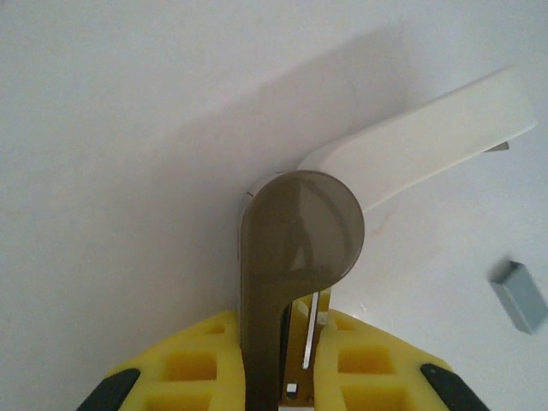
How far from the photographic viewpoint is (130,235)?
8.9cm

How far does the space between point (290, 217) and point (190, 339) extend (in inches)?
1.43

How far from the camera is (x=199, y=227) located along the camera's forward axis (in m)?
0.095

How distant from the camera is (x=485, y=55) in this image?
123 mm

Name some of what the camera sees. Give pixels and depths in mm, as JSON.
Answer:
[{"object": "stapler", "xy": [295, 231], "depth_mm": 68}, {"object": "table", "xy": [128, 128], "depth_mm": 89}]

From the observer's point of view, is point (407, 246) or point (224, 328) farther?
point (407, 246)

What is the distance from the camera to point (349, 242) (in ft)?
0.229

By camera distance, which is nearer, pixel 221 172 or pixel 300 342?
pixel 300 342

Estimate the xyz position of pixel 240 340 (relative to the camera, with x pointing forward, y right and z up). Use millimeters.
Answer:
(72, -7, -29)

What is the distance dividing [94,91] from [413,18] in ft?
0.340

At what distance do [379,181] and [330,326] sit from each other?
37 mm

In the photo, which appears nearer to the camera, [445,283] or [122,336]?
[122,336]

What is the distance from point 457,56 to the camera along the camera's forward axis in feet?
0.393

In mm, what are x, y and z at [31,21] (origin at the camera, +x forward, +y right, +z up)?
(82, -60, 45)

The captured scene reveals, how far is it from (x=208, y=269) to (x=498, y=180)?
11.2 centimetres

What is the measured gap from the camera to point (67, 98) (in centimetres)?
8.4

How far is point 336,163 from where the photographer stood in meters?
0.072

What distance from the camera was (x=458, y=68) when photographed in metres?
0.120
